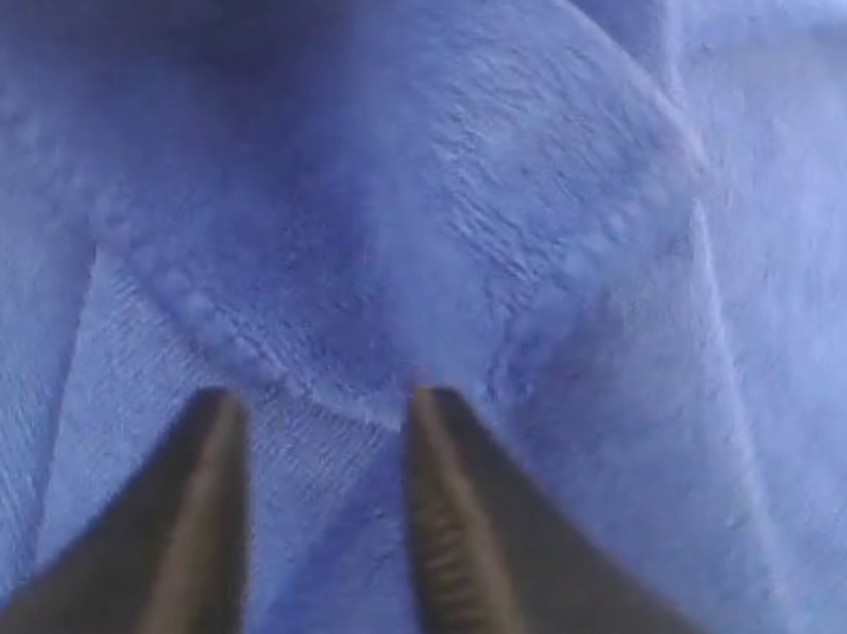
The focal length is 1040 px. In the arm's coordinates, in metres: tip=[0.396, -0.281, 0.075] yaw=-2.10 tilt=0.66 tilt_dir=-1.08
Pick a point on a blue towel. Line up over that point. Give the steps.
Blue towel: at (109, 173)
Going straight down, the gripper lands at: (215, 444)
Offset right in the image ≈ -0.019 m
Offset up in the image ≈ 0.039 m
Image right, in the arm's axes = (cos(yaw), sin(yaw)) = (cos(-2.10), sin(-2.10)) = (-0.505, -0.863)
Image up, in the arm's axes = (-sin(yaw), cos(yaw)) = (0.863, -0.505)
Move = offset right × image right + offset up × image up = -0.019 × (-0.505, -0.863) + 0.039 × (0.863, -0.505) = (0.043, -0.003) m
Goal = tip + move = (0.396, -0.281) + (0.043, -0.003) = (0.439, -0.284) m
Distance to move = √(0.043² + (-0.003)²) = 0.043 m
Lined up before moving (within 0.02 m)? 0.043 ≥ 0.02, so no
